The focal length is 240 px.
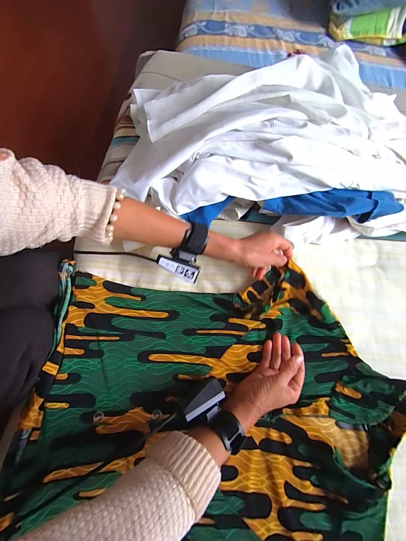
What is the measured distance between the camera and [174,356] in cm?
39.3

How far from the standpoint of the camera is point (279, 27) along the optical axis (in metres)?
0.688

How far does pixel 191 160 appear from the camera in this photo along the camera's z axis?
40.8cm

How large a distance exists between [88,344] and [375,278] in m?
0.521

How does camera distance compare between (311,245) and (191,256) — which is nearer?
(191,256)

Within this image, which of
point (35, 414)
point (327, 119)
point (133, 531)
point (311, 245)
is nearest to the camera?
point (133, 531)

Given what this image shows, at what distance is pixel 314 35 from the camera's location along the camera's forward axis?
69.7 centimetres

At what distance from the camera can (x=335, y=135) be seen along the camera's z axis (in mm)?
399

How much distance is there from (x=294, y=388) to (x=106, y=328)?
0.313m

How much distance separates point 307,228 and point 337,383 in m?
0.262

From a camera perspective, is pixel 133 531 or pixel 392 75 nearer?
pixel 133 531

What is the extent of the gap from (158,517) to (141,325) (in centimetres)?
23.3

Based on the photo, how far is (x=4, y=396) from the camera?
1.064 ft

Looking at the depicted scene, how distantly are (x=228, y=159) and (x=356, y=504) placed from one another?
526mm

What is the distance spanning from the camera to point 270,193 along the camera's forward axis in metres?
0.411

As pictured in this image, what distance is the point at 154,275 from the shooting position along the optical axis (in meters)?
0.443

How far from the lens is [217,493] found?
13.35 inches

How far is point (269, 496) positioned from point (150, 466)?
0.193m

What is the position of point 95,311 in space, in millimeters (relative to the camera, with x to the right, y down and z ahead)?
(-179, 67, 394)

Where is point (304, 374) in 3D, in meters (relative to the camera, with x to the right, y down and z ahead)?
(0.162, 0.166, 0.391)

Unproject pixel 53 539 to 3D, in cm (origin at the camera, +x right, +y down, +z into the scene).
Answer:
(-12.8, 23.0, 20.4)

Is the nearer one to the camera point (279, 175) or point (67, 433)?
point (67, 433)

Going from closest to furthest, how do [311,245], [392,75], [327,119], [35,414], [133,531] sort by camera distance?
[133,531], [35,414], [327,119], [311,245], [392,75]
